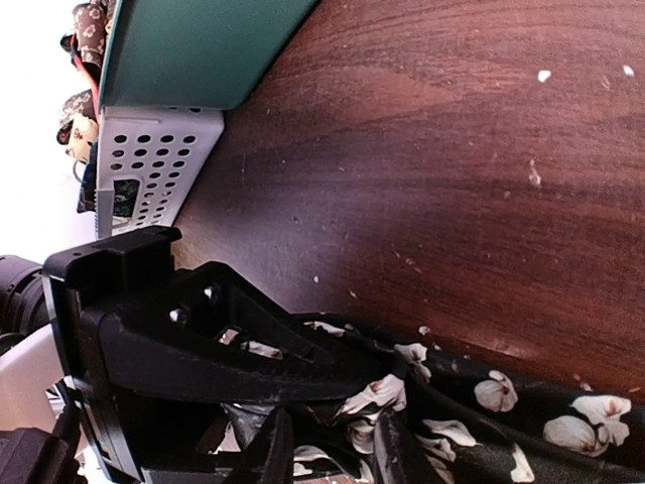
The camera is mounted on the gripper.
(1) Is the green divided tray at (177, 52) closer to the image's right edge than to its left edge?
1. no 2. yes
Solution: 1
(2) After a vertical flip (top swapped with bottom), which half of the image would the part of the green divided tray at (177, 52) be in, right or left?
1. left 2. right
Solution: 1
